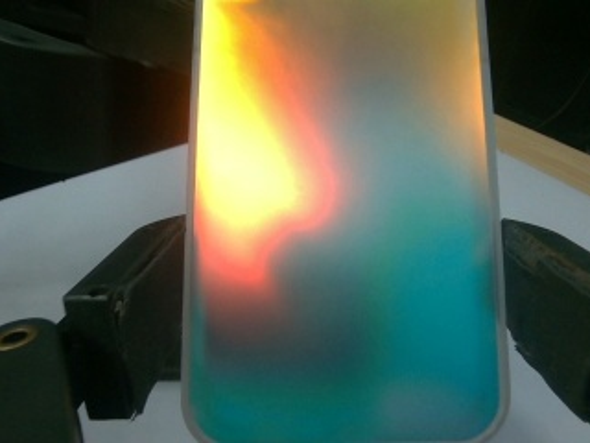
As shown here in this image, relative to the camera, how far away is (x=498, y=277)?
0.262 ft

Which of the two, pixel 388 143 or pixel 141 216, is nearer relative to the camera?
pixel 388 143

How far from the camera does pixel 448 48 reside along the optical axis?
0.272 ft

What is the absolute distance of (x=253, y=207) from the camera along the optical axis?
0.262ft

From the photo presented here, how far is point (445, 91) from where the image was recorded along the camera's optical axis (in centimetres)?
8.2

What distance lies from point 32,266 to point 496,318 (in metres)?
0.323

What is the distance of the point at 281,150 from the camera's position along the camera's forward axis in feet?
0.266

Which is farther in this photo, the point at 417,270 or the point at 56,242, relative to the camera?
the point at 56,242

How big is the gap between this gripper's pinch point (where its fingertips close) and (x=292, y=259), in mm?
35

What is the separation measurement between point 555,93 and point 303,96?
1.485 metres

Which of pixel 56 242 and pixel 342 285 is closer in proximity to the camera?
pixel 342 285

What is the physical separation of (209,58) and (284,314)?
0.182 ft

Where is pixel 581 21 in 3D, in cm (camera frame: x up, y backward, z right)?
(56.5, -111.1, 80.9)

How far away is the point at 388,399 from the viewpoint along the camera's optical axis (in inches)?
2.95

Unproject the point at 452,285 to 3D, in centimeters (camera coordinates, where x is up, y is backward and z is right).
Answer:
(-1.2, -7.8, 3.1)

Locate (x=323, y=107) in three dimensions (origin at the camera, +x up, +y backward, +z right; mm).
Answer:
(23, -82, 6)

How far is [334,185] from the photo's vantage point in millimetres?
80

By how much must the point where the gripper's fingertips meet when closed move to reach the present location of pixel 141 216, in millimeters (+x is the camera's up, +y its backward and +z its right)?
(10, -226, -139)

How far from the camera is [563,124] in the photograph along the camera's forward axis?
135.1 cm

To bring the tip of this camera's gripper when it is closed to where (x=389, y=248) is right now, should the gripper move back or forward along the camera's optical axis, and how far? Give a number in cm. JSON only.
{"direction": "back", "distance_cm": 3.4}

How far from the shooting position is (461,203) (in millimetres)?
79

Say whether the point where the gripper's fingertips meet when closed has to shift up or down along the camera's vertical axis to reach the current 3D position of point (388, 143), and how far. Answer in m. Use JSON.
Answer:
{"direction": "up", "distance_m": 0.022}

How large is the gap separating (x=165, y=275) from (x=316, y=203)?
0.032 meters

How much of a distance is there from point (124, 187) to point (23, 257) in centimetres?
10.1

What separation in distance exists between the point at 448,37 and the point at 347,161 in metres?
0.034
